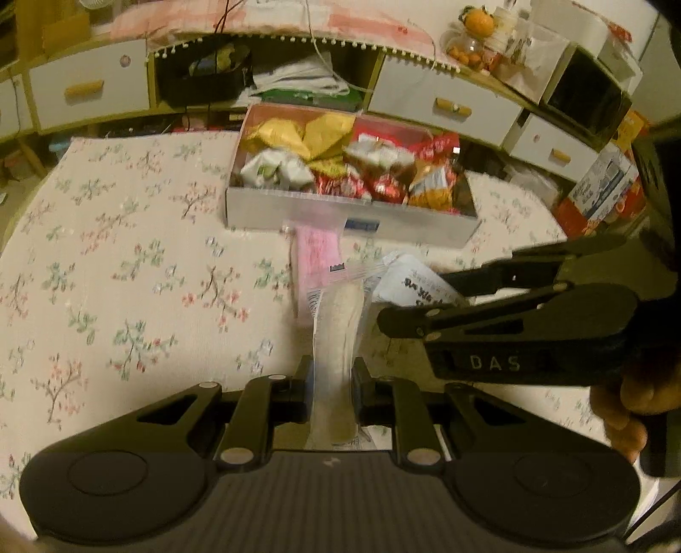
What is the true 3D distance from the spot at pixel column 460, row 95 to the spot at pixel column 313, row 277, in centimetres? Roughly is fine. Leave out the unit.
78
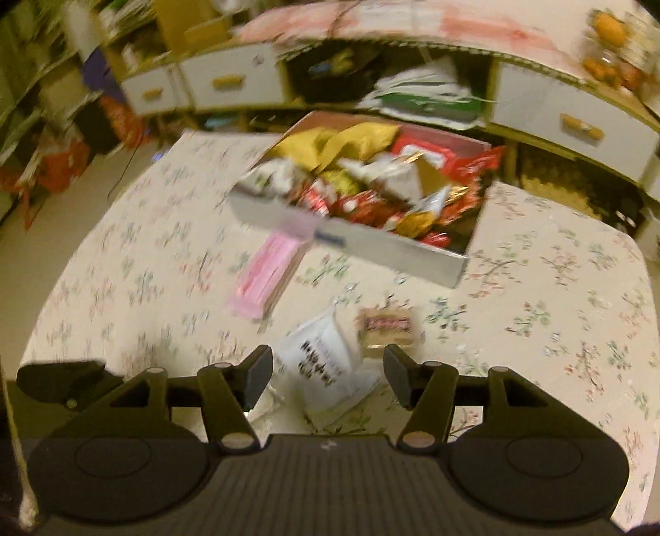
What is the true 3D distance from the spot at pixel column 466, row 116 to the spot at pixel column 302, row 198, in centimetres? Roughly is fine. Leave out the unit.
54
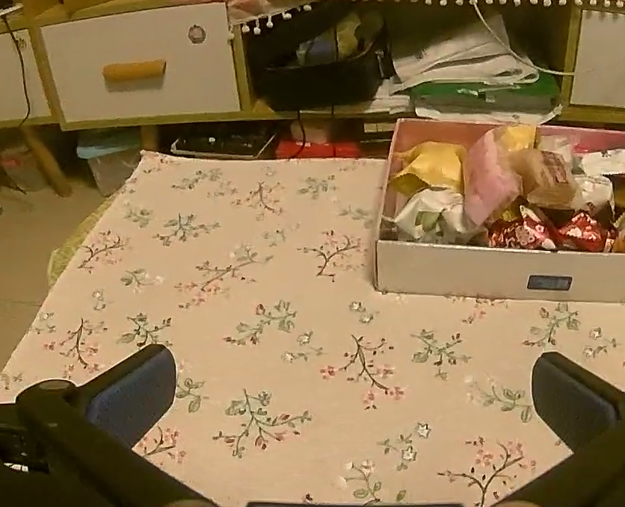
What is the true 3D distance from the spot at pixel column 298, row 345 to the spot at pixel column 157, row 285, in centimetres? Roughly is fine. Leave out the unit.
13
